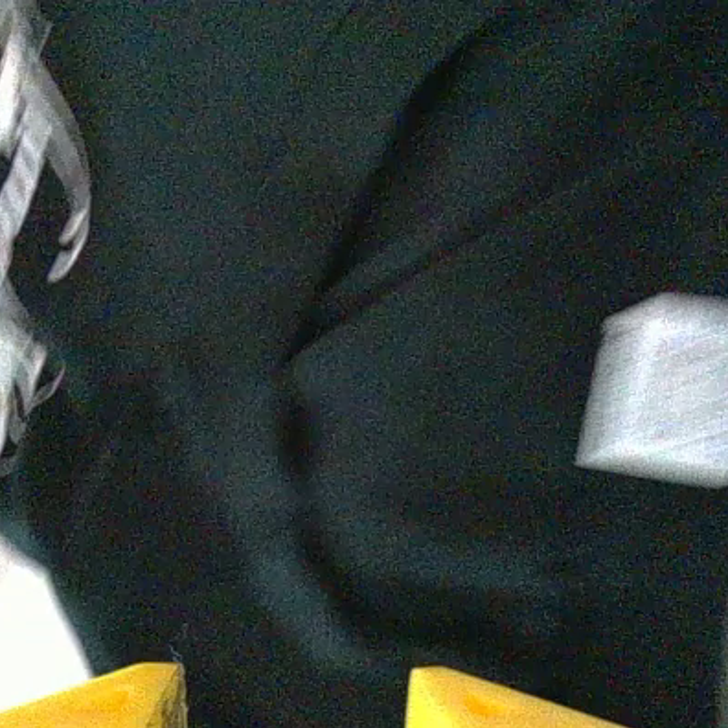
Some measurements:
Prompt: To separate the white label located at (697, 392) from the gripper, is it good advice to move the white label located at (697, 392) toward the camera image's right?
Response: yes

Prompt: If the camera panned left, would the white label located at (697, 392)'s distance from the centre of the view grow?
Response: yes

